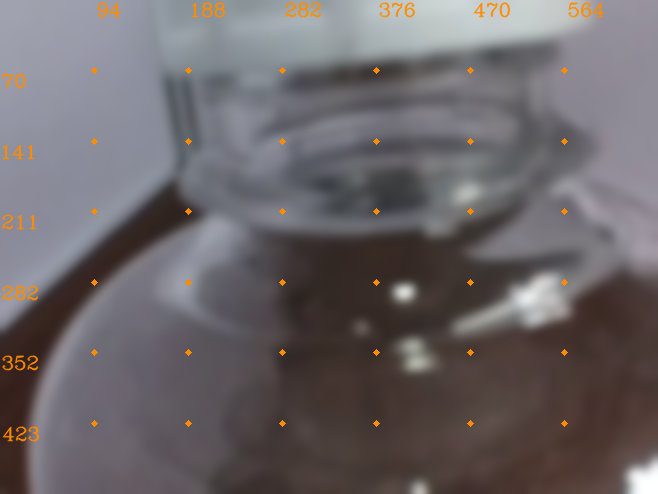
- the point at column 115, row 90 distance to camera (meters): 0.772
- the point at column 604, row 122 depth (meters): 0.662
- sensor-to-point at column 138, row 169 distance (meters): 0.830
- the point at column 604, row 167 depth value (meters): 0.689
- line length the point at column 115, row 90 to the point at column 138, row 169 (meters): 0.104
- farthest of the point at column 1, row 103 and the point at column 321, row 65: point at column 1, row 103
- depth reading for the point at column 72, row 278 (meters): 0.697
